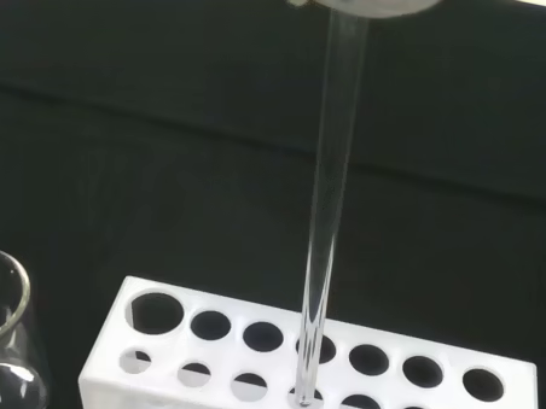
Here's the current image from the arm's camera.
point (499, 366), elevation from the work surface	0.08 m
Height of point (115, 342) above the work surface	0.09 m
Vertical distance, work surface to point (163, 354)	0.09 m
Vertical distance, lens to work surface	0.40 m
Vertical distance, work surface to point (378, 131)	0.00 m
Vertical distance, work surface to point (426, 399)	0.09 m
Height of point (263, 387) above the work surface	0.08 m
